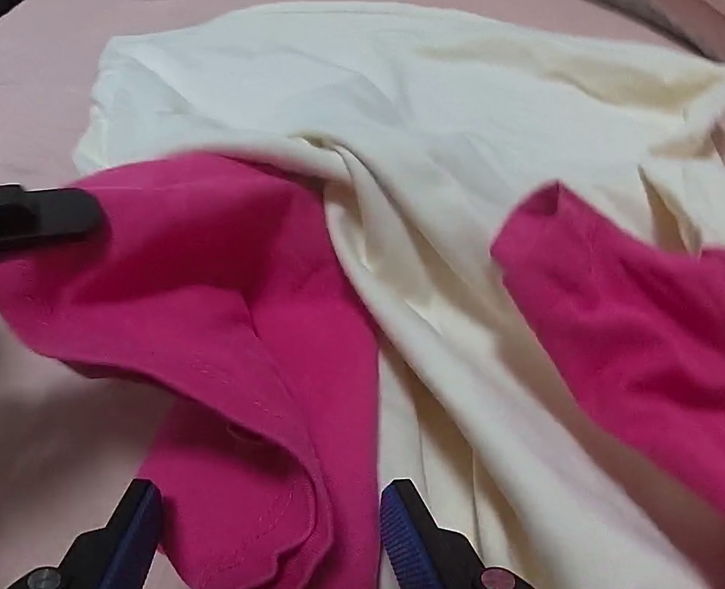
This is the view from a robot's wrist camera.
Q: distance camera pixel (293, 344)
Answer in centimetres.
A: 14.7 centimetres
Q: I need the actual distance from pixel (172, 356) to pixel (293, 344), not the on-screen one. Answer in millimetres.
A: 41 millimetres
